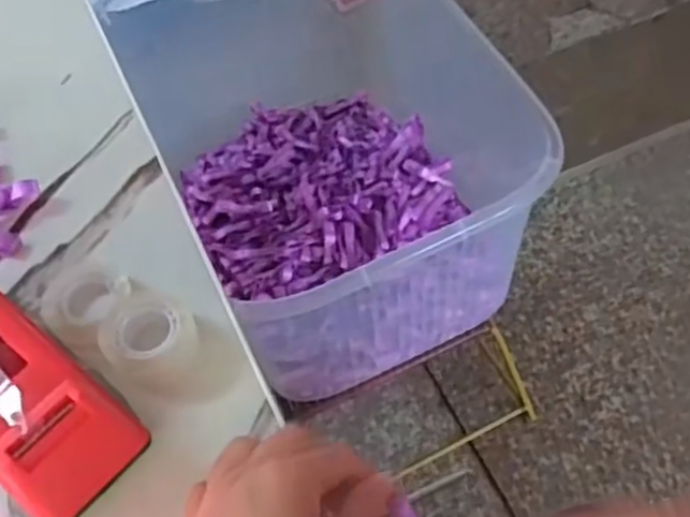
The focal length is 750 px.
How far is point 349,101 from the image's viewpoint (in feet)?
3.469

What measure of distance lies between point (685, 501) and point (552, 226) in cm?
52.1

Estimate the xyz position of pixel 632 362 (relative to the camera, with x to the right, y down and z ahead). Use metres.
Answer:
(0.463, 0.167, 1.188)

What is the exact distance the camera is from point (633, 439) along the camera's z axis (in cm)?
110.7

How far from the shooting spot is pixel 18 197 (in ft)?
1.535

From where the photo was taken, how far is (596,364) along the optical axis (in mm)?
1183

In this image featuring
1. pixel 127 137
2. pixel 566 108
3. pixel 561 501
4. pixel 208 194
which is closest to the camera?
pixel 127 137

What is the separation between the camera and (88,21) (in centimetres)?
57.7

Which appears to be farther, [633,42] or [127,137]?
[633,42]

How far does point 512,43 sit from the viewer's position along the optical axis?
165.8 centimetres

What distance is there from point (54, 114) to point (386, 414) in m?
0.780

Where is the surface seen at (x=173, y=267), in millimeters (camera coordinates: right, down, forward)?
(-99, 6, 437)

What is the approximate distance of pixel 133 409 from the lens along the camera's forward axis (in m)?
0.386

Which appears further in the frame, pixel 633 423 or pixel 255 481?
pixel 633 423

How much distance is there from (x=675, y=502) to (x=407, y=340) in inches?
22.31

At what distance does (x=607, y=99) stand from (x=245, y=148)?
0.889 metres

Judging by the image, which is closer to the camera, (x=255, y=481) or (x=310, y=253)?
(x=255, y=481)

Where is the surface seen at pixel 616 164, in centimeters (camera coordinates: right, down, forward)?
(53.6, -18.4, 147.0)

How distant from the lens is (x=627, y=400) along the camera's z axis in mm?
1147

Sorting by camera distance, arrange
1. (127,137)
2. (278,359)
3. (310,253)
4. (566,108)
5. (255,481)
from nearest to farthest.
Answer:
(255,481)
(127,137)
(278,359)
(310,253)
(566,108)

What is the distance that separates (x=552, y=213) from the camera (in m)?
1.378

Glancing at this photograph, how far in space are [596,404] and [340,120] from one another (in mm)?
582

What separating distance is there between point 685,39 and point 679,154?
0.295m
